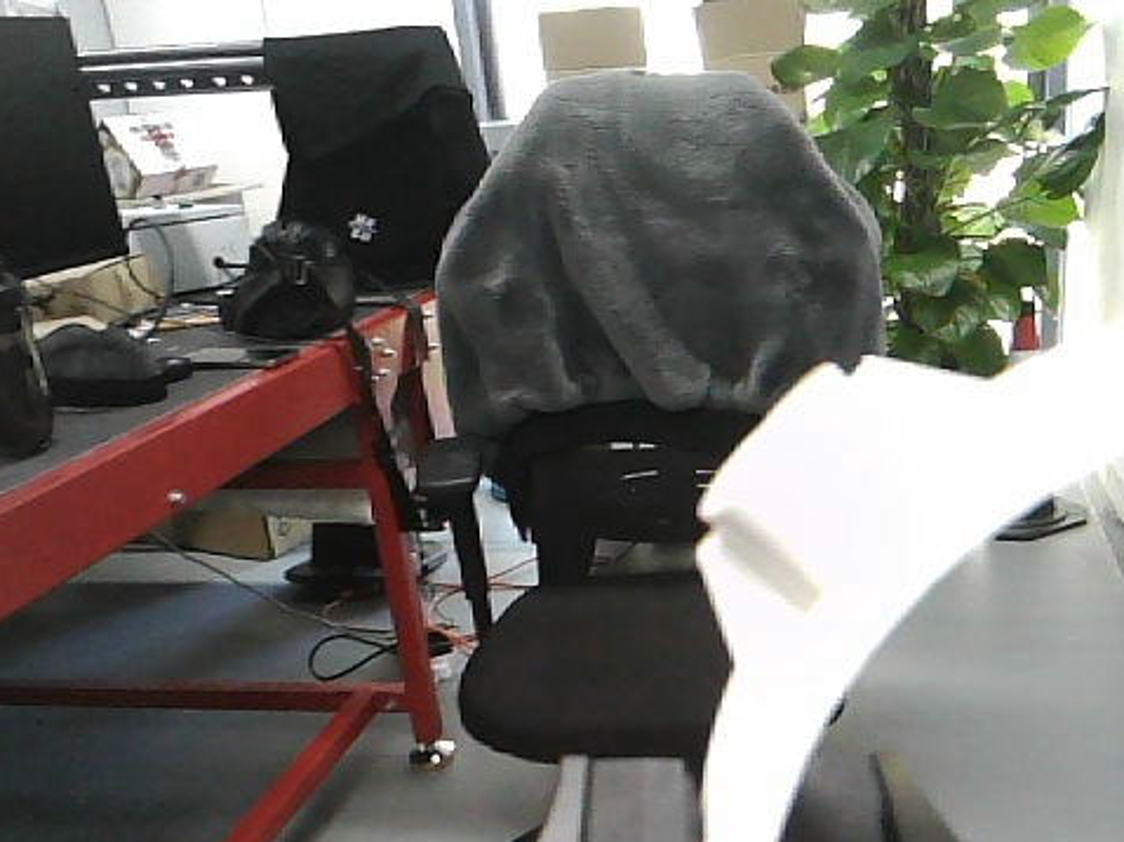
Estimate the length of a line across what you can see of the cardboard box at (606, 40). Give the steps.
True size: about 24.3 cm
Edge pixels: (541, 46), (642, 37)
Size in pixels = sqrt((642 - 541)^2 + (46 - 37)^2) = 101 px
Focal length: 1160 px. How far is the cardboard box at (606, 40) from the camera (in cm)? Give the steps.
Depth = focal length * true size / size in pixels = 1160 * 24.3 / 101 = 279.1 cm
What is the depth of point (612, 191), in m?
1.707
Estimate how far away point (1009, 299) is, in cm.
273.5
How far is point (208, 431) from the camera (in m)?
1.471
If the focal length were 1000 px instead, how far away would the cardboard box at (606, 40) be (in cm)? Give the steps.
Depth = focal length * true size / size in pixels = 1000 * 24.3 / 101 = 240.6 cm
